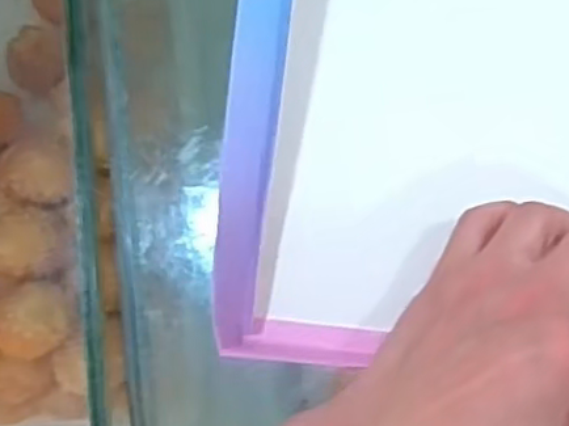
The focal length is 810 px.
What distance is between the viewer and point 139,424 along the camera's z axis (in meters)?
0.411

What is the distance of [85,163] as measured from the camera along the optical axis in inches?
16.93

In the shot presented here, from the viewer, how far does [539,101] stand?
39.3cm

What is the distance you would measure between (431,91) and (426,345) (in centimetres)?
14.2

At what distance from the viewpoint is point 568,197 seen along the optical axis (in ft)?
1.254

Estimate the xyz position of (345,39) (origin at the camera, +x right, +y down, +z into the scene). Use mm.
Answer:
(30, -86, 397)

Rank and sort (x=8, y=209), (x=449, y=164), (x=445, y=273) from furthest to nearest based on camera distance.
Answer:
(x=8, y=209) > (x=449, y=164) > (x=445, y=273)

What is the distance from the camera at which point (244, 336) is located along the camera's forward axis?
38.8 centimetres

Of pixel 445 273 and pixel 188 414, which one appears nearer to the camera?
pixel 445 273

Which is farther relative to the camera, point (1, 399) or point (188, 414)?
point (1, 399)

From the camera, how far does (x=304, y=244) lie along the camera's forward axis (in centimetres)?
39.7

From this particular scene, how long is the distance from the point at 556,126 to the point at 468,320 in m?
0.130

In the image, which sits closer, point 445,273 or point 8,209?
point 445,273

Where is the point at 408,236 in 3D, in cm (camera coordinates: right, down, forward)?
(6.1, 1.2, 39.5)

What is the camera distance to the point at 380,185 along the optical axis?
0.397m

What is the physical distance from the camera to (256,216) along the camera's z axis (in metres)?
0.379

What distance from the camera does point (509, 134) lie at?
0.395m

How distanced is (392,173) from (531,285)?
0.107 metres

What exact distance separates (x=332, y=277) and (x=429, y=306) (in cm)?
7.7

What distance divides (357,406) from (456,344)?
0.142 feet

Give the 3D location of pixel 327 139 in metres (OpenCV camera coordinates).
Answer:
(0.021, -0.036, 0.396)

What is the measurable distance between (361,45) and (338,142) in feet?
0.165

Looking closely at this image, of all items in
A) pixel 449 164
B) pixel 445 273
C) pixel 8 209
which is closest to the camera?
pixel 445 273
